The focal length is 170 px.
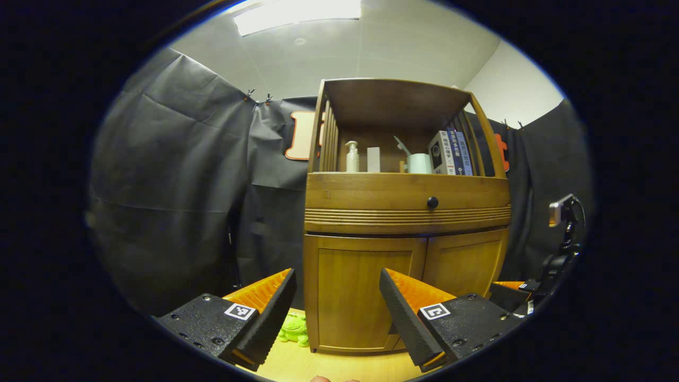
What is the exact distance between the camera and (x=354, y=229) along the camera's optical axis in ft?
1.151

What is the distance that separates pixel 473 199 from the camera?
312mm

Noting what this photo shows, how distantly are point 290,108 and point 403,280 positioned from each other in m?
1.087

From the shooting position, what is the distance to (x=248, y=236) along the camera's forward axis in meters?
0.696

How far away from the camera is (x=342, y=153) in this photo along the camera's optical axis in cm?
80.3

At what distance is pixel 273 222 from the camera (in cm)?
76.0

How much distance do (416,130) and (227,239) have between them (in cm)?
106.7

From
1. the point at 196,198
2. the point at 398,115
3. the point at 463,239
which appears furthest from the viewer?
the point at 398,115

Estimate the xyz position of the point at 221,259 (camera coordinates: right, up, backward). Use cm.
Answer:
(-50.8, -33.3, -55.4)

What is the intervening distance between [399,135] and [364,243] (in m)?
0.649

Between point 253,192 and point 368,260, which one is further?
point 253,192

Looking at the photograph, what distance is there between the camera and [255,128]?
2.721 feet

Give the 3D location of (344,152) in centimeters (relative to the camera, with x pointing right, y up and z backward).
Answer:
(2.9, 22.1, -80.3)

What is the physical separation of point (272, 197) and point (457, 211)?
75.2cm

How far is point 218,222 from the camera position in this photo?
1.874 ft

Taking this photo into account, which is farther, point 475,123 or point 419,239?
point 475,123

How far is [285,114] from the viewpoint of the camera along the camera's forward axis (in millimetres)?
893

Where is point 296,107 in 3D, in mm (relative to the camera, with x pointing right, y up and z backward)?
(-259, 585, -902)

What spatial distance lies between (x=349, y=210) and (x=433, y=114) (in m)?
0.649

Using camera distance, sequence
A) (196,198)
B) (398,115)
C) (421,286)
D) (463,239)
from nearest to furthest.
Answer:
(421,286)
(463,239)
(196,198)
(398,115)

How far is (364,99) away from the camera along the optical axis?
1.985 ft

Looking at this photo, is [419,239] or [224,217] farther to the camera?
[224,217]

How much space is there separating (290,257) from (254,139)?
0.717m
